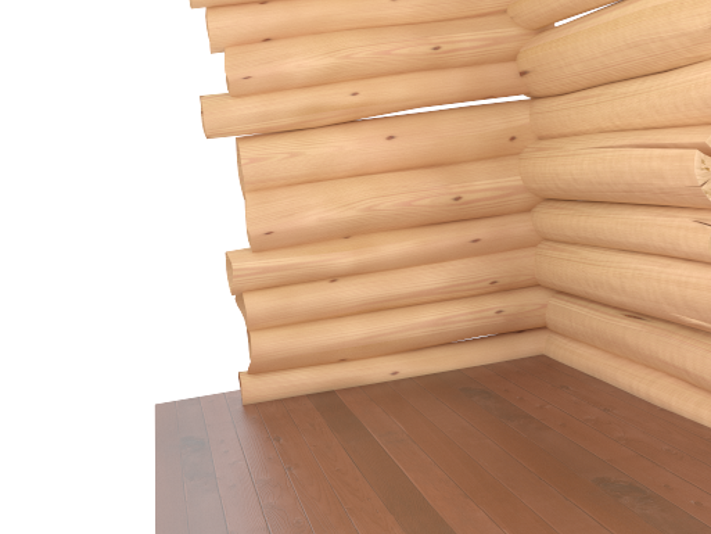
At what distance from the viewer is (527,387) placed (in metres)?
8.40

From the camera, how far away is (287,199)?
9128 mm

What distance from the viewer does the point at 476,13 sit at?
9301 millimetres

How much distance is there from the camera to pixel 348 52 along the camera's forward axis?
357 inches

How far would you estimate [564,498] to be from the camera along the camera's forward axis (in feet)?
19.2

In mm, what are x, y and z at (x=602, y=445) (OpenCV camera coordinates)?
(1325, 955, 6662)

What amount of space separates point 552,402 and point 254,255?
2.56 m

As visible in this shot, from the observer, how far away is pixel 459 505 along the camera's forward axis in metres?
5.98

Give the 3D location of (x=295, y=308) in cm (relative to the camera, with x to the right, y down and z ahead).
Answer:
(-44, 31, 921)

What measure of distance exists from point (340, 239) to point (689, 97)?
3.43 meters

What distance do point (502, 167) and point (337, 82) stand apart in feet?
4.66

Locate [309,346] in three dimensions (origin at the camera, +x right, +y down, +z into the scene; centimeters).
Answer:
(-34, 58, 922)

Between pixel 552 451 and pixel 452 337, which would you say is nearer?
pixel 552 451

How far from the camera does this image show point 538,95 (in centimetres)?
941

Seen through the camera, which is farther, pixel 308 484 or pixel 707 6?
pixel 308 484

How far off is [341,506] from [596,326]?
113 inches

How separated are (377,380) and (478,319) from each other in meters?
0.90

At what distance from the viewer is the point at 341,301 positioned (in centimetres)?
925

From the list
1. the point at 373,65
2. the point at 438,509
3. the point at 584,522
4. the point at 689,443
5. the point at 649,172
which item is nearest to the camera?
the point at 584,522

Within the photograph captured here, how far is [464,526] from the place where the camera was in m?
5.65

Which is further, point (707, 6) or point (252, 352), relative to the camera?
point (252, 352)

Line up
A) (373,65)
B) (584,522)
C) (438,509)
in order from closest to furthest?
(584,522) < (438,509) < (373,65)

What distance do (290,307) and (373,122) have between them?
153cm
